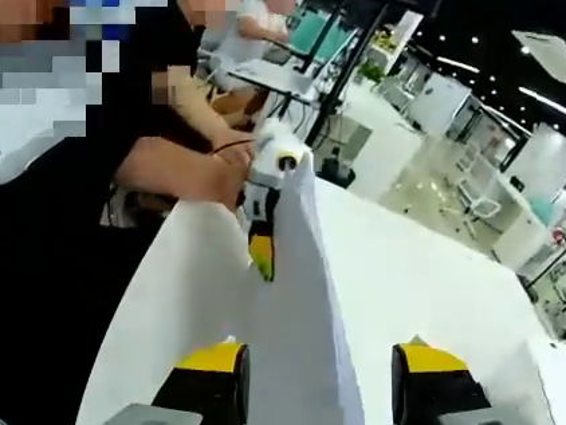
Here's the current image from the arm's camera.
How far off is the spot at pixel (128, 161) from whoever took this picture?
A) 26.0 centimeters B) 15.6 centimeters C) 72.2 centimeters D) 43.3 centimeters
D

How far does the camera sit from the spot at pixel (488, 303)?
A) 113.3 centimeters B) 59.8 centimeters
B

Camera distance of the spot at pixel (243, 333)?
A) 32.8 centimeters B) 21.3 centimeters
A

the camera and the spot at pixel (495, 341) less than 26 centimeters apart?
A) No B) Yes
A

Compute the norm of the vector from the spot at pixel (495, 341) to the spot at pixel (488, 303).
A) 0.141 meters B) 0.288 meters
A

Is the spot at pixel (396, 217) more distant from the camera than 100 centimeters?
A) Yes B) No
B

